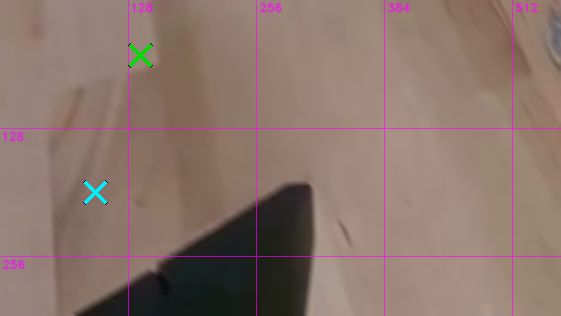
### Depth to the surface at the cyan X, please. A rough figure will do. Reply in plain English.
Its depth is about 27 cm.

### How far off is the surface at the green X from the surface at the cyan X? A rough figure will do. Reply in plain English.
It's about 6 cm.

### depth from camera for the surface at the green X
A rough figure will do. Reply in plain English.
That's 30 cm.

